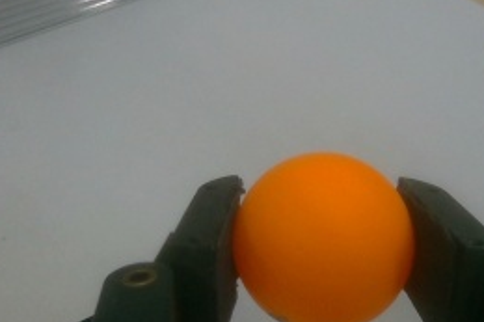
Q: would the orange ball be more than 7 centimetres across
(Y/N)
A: N
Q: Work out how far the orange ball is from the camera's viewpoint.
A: around 7.4 centimetres
